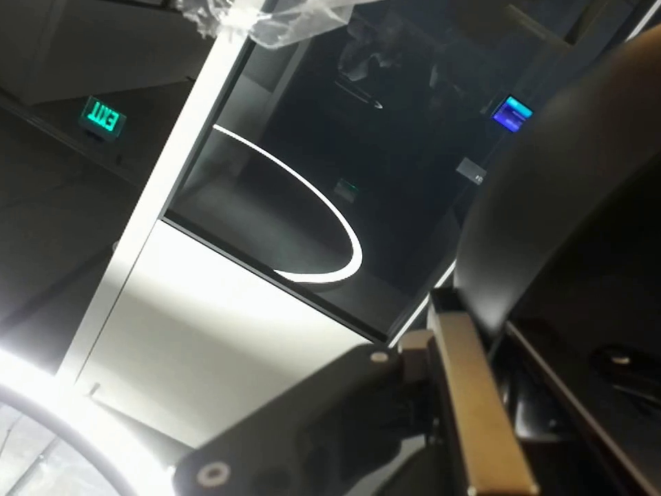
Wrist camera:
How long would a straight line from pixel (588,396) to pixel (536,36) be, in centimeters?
325.4 centimeters
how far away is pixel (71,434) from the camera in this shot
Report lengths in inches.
It's about 76.7 inches away.
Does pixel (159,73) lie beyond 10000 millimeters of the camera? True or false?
false
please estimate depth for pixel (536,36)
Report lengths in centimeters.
Depth: 286.0 centimeters.
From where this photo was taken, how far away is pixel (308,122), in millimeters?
That's 3429 millimeters.
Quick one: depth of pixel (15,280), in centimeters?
It's about 313.7 centimeters away.
